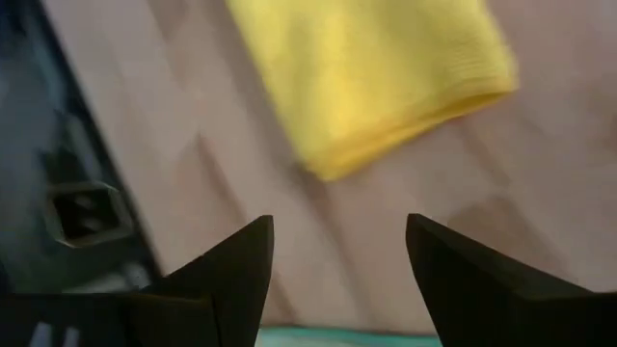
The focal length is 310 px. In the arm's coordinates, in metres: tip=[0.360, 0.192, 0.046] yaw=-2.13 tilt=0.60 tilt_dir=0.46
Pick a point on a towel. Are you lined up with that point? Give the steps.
Towel: at (378, 67)
Where the gripper would land if lowered vertically: (385, 208)
Gap right in the image ≈ 0.000 m
Gap up in the image ≈ 0.064 m
Image right, in the arm's axes = (cos(yaw), sin(yaw)) = (cos(-2.13), sin(-2.13)) = (-0.531, -0.848)
Image up, in the arm's axes = (-sin(yaw), cos(yaw)) = (0.848, -0.531)
Move = gap right × image right + gap up × image up = 0.000 × (-0.531, -0.848) + 0.064 × (0.848, -0.531) = (0.054, -0.034) m
Goal = tip + move = (0.360, 0.192) + (0.054, -0.034) = (0.414, 0.158) m
Length of the move = √(0.054² + (-0.034)²) = 0.064 m
Lined up (within 0.02 m)? 0.064 ≥ 0.02, so no
